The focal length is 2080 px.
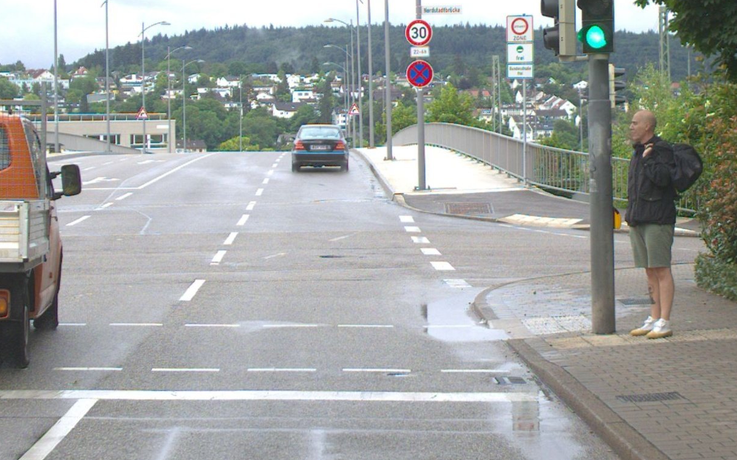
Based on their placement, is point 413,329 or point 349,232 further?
point 349,232

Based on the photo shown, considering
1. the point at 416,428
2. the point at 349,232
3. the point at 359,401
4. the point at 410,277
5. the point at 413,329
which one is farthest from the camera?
the point at 349,232

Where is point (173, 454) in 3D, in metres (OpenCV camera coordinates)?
(-1.03, 1.19, 11.09)

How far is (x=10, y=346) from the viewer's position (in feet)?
47.0

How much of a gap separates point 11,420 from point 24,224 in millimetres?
1891

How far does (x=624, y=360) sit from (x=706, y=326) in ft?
9.10

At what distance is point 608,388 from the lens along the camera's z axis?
13311 mm

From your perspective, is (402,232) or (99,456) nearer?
(99,456)

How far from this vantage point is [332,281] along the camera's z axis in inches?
1008

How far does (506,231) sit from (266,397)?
78.4 feet

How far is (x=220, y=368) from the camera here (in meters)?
15.6

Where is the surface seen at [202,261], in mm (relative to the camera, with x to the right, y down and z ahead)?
(-2321, 434, 29094)

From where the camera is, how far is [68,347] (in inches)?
671

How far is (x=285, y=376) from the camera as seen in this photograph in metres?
15.0

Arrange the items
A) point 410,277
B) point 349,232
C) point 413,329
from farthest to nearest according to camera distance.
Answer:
point 349,232, point 410,277, point 413,329

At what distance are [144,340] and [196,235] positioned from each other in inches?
674

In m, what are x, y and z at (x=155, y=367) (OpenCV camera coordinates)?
(-1.59, 1.02, 15.50)

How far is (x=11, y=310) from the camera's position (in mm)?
14053

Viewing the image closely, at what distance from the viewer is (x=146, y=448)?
1112 centimetres

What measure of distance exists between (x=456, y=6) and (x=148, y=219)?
1137 centimetres

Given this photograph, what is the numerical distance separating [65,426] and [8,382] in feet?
7.01

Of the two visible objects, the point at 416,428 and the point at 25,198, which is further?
the point at 25,198

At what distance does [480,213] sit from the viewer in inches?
1625
